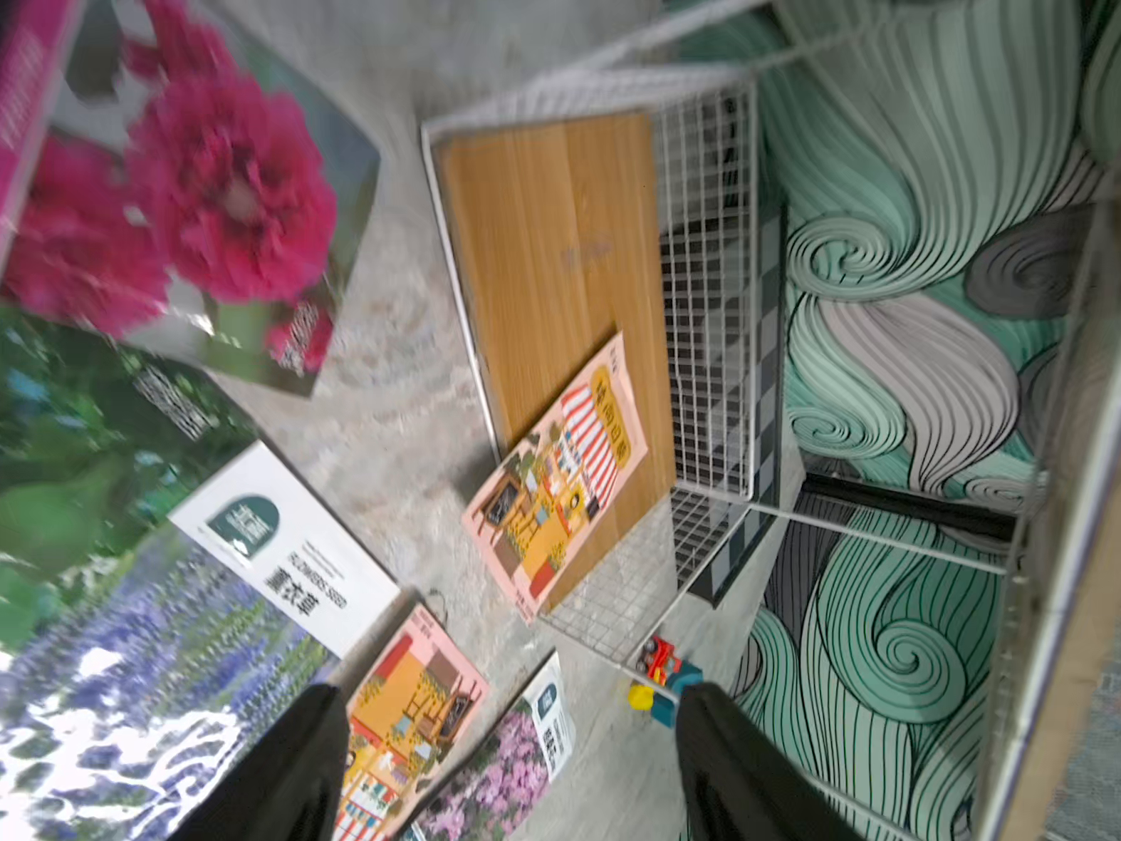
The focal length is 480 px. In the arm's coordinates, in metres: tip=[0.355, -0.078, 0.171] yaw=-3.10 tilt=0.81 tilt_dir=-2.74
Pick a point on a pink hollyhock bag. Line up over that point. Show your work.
Pink hollyhock bag: at (101, 164)
Going straight down, the gripper lands at: (256, 499)
Gap right in the image ≈ -0.036 m
Gap up in the image ≈ 0.118 m
Image right, in the arm's axes = (cos(yaw), sin(yaw)) = (cos(-3.10), sin(-3.10)) = (-0.999, -0.042)
Image up, in the arm's axes = (-sin(yaw), cos(yaw)) = (0.042, -0.999)
Move = gap right * image right + gap up * image up = -0.036 * (-0.999, -0.042) + 0.118 * (0.042, -0.999) = (0.041, -0.116) m
New position = tip + move = (0.355, -0.078) + (0.041, -0.116) = (0.396, -0.194) m
Length of the move = sqrt(0.041^2 + (-0.116)^2) = 0.123 m
Already lined up (within 0.02 m)? 0.123 >= 0.02, so no
